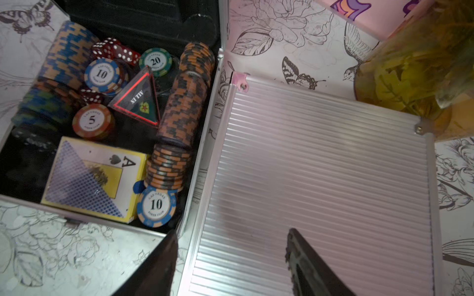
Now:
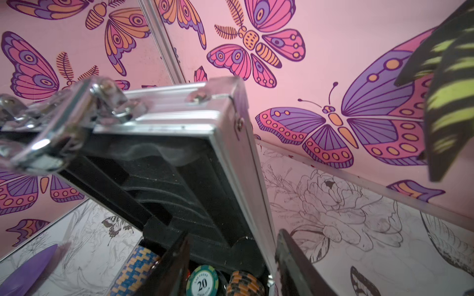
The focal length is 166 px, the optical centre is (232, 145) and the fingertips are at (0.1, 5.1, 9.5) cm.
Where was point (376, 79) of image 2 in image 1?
out of view
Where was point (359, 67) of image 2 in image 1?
out of view
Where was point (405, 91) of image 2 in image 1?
out of view
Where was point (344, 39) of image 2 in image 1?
out of view
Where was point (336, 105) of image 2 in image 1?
out of view
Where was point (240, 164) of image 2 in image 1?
out of view
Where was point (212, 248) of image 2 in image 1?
[162, 25]
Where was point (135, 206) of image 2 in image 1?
out of view
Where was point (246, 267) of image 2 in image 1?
[198, 39]
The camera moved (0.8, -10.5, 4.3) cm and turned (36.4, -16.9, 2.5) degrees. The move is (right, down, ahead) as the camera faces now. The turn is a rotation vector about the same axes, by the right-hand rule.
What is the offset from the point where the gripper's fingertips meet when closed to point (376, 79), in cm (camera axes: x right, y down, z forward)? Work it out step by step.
Same point in image 1: out of view, so can't triangulate
Depth by eye ≈ 22.0 cm
Right of the camera ≈ 19.1 cm
Down from the camera ≈ -8.2 cm
Offset = (right, down, depth) - fingertips = (19.1, -8.2, 22.0) - (0.1, 5.1, 9.5) = (19.0, -13.3, 12.5) cm
Would closing now pinch that exact spot? no
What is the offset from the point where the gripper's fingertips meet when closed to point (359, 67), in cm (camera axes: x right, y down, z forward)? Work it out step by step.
Same point in image 1: out of view, so can't triangulate
Depth by eye ≈ 22.6 cm
Right of the camera ≈ 17.3 cm
Down from the camera ≈ -9.9 cm
Offset = (right, down, depth) - fingertips = (17.3, -9.9, 22.6) - (0.1, 5.1, 9.5) = (17.2, -15.0, 13.1) cm
Would closing now pinch that exact spot? no
